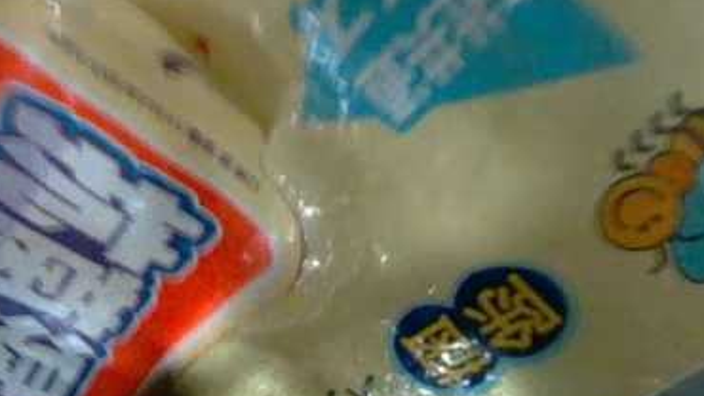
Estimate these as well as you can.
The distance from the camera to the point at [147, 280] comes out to 7.8 centimetres.
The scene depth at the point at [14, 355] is 8.1 centimetres.
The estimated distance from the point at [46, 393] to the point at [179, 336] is 2.0 centimetres.
